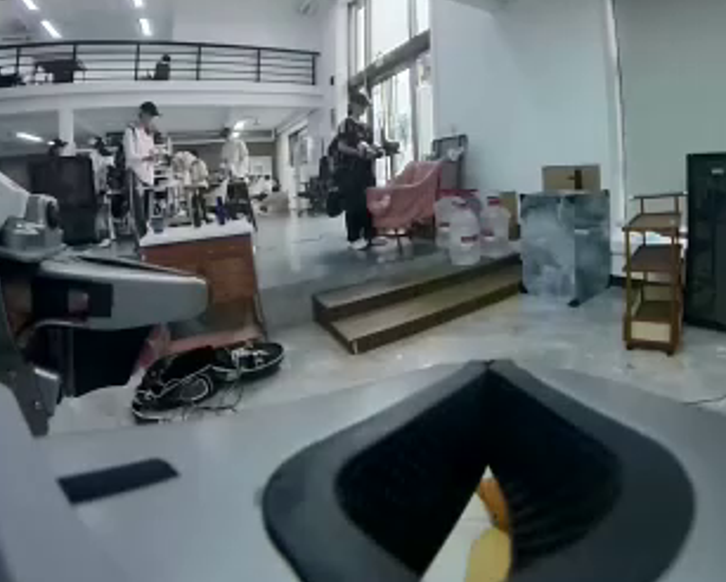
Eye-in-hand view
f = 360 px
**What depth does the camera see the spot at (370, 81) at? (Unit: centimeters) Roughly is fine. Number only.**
609

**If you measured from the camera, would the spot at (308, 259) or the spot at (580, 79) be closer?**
spot at (580, 79)

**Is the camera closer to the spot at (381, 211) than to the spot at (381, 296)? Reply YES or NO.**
NO

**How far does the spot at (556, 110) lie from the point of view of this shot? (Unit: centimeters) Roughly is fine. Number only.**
250

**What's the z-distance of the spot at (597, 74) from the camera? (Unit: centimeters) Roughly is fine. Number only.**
204

